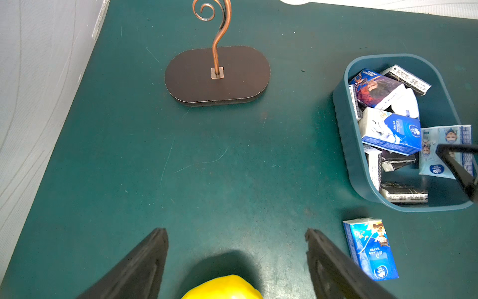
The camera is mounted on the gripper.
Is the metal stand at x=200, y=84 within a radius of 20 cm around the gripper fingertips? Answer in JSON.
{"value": false}
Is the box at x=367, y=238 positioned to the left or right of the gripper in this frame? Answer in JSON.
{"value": "right"}
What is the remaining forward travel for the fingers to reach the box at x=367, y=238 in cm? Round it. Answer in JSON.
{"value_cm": 10}
